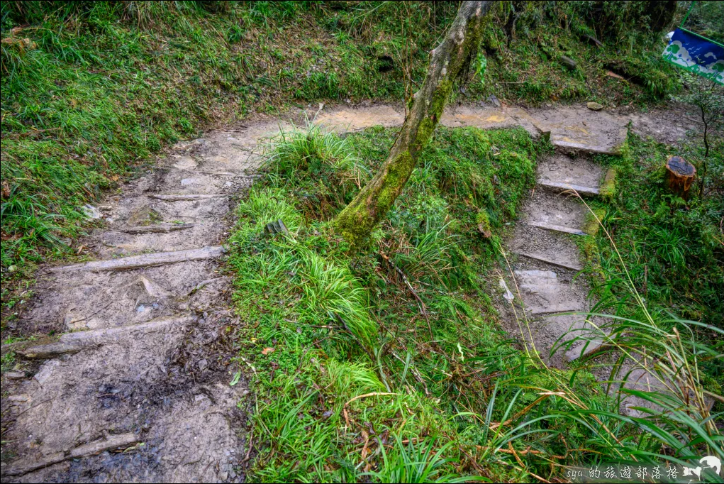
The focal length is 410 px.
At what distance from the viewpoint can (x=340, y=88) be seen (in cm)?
599

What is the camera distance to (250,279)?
9.07ft

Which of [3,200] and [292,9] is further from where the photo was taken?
[292,9]

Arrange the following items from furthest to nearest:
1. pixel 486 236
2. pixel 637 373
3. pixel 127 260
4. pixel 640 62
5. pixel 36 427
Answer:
pixel 640 62 → pixel 486 236 → pixel 637 373 → pixel 127 260 → pixel 36 427

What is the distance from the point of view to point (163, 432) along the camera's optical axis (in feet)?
6.36

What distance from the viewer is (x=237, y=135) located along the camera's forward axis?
493 cm

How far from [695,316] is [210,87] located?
20.3 feet

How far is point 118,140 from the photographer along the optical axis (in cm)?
404

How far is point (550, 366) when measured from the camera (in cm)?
361

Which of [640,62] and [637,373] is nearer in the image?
[637,373]

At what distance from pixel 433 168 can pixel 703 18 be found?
688 cm

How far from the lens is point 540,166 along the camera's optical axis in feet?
19.2

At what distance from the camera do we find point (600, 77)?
766cm

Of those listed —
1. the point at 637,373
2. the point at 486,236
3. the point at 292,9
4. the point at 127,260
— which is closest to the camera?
the point at 127,260

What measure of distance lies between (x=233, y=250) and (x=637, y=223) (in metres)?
4.97

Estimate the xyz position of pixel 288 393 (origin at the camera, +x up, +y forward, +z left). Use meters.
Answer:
(-0.80, 2.15, 0.39)

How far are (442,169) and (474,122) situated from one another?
1885mm

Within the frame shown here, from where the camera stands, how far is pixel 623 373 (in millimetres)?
3746

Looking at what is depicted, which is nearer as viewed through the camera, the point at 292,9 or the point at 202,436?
the point at 202,436

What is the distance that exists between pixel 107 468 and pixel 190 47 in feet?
16.2

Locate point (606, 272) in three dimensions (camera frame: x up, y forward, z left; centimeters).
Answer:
(-33, 432, -260)

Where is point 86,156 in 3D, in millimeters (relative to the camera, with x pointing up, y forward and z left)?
(778, 3713, 2506)

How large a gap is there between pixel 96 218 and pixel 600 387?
4.42 m
